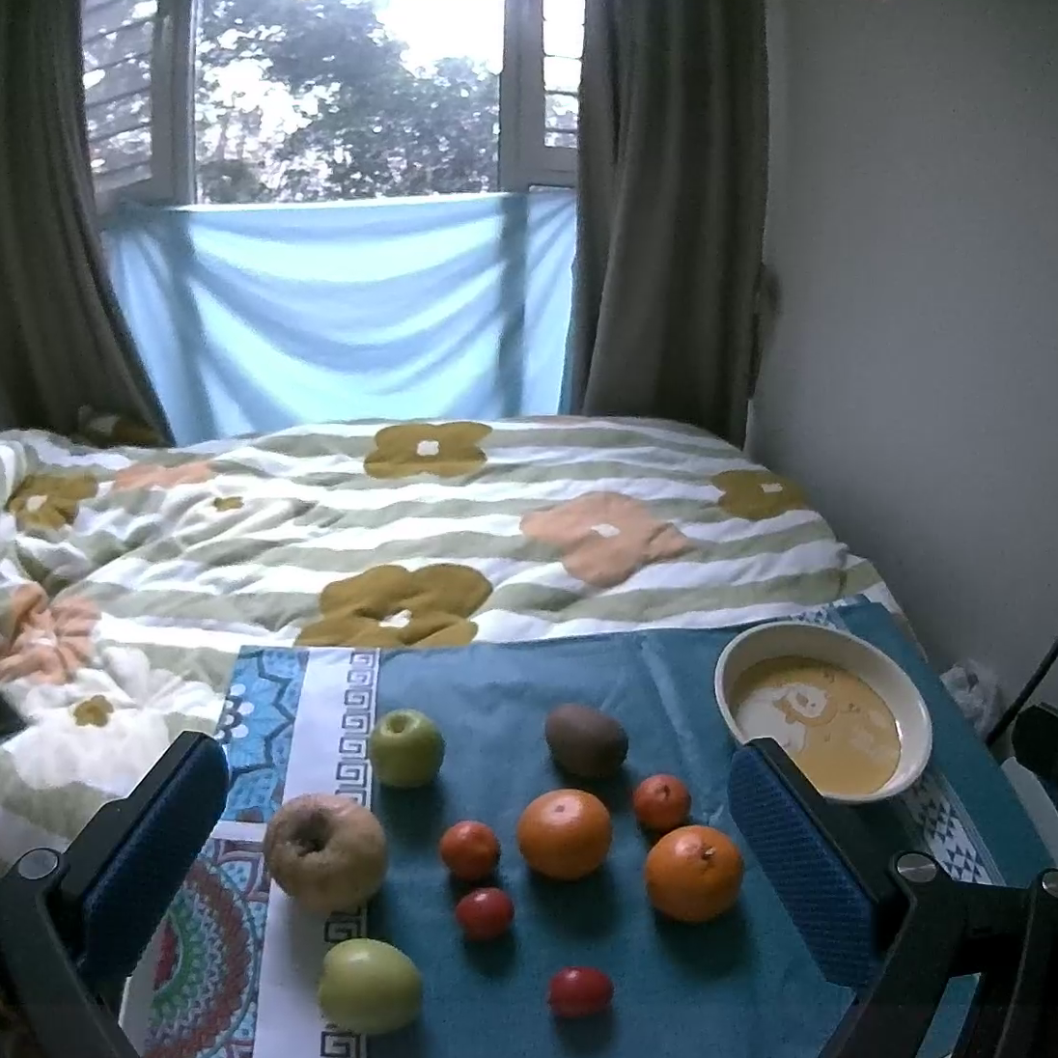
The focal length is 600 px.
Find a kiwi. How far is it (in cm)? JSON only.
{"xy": [589, 746], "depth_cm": 38.5}
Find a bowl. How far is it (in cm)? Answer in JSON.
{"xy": [765, 642], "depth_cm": 47.9}
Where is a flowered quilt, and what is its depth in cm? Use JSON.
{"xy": [100, 585], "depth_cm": 88.7}
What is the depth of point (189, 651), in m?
0.772
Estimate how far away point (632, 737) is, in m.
0.427
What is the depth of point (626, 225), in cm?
126.6
